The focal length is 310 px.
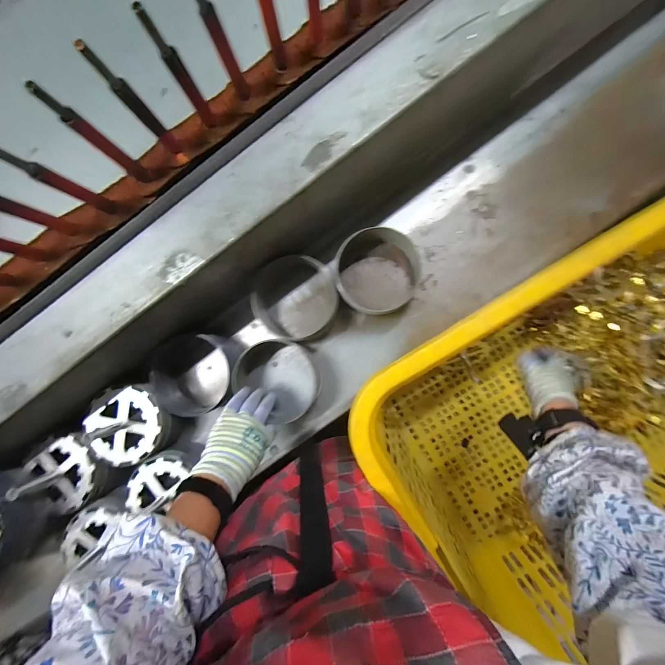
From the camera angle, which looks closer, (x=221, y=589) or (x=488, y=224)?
(x=221, y=589)

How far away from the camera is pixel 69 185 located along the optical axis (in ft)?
1.026

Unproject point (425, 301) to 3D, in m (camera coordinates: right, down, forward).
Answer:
(0.164, -0.055, 0.539)

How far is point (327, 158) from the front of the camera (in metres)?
0.374

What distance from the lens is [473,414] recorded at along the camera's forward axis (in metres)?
0.773

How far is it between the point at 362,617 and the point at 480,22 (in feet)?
1.910

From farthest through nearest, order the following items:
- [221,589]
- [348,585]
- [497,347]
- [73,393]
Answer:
1. [497,347]
2. [73,393]
3. [221,589]
4. [348,585]

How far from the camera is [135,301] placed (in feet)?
1.282

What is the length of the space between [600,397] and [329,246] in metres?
0.666

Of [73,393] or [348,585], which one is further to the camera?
[73,393]

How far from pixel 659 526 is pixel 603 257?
1.017ft

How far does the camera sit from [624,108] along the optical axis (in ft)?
1.670

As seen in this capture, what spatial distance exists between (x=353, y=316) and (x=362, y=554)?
13.41 inches

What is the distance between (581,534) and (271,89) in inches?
22.27

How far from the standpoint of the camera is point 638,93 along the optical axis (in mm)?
503

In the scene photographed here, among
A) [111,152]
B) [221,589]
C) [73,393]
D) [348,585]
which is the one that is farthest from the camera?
[73,393]

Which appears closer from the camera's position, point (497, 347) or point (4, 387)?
point (4, 387)

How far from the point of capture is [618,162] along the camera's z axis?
0.521 meters

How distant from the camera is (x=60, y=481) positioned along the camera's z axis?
0.513 meters

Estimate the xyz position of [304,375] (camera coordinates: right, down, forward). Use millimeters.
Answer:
(-51, 77, 555)

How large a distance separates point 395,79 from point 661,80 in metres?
0.486

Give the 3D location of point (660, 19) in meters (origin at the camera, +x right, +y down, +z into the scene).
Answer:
(0.548, -0.524, 0.513)

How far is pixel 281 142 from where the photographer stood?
37.9 centimetres
